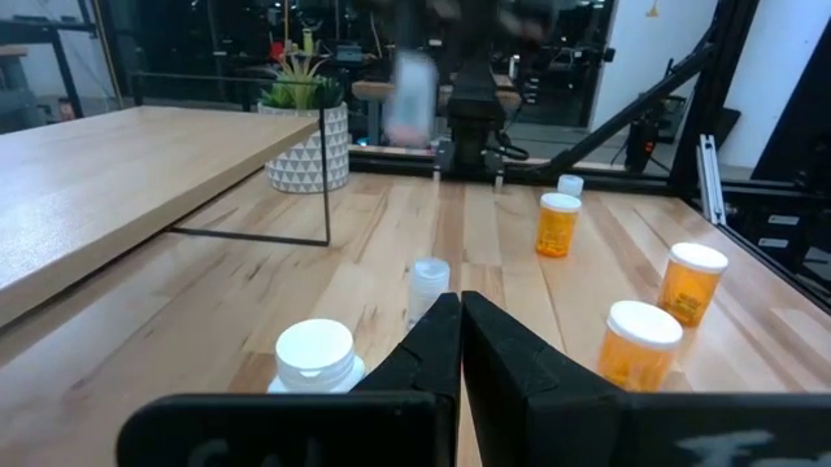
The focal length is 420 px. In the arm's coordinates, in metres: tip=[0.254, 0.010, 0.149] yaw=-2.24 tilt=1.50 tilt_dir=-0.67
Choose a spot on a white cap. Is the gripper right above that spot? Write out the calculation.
White cap: pixel (639, 322)
Spot straight below the gripper: below the image
Gap right in the image ≈ 0.137 m
Gap up in the image ≈ 0.134 m
Image right, in the arm's axes = (cos(yaw), sin(yaw)) = (cos(-2.24), sin(-2.24)) = (-0.620, -0.784)
Image up, in the arm's axes = (-sin(yaw), cos(yaw)) = (0.784, -0.620)
Move = gap right × image right + gap up × image up = 0.137 × (-0.620, -0.784) + 0.134 × (0.784, -0.620) = (0.020, -0.190) m
Goal = tip + move = (0.254, 0.010) + (0.020, -0.190) = (0.274, -0.180) m
Distance to move = √(0.020² + (-0.190)²) = 0.191 m
Lined up (within 0.02 m)? 0.191 ≥ 0.02, so no
